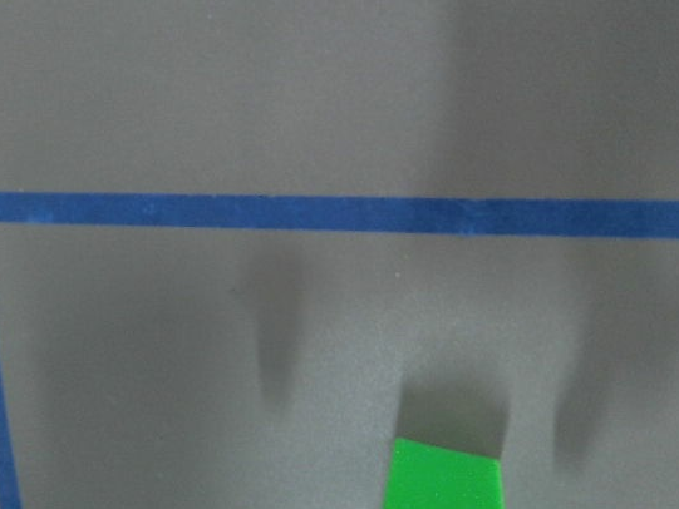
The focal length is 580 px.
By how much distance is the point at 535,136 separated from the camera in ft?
0.495

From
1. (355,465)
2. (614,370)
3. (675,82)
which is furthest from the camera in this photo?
(355,465)

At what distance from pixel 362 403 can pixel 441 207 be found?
6.6cm

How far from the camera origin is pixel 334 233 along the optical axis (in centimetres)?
16.8

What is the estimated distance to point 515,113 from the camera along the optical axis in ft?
0.494

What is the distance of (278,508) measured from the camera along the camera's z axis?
0.196m

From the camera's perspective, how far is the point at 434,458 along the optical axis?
17.3 centimetres

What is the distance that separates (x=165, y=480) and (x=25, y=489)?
0.058m

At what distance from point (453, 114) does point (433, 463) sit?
0.100 meters

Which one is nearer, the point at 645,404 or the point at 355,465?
the point at 645,404

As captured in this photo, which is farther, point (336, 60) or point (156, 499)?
point (156, 499)

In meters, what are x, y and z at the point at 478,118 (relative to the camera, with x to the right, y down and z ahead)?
(0.037, -0.036, 0.152)

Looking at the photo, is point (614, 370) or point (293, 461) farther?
point (293, 461)

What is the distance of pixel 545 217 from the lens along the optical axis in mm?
156

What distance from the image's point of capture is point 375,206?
6.44 inches

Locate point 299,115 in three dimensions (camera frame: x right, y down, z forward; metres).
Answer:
(-0.011, -0.039, 0.161)

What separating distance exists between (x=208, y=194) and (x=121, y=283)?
0.043 meters

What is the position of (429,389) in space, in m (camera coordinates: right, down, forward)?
(0.027, 0.040, 0.175)

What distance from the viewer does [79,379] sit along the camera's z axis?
198 mm

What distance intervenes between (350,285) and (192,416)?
0.236ft

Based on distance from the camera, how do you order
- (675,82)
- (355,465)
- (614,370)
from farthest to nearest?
(355,465) → (614,370) → (675,82)

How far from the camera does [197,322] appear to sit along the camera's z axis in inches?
7.23

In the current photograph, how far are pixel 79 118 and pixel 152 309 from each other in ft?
0.205
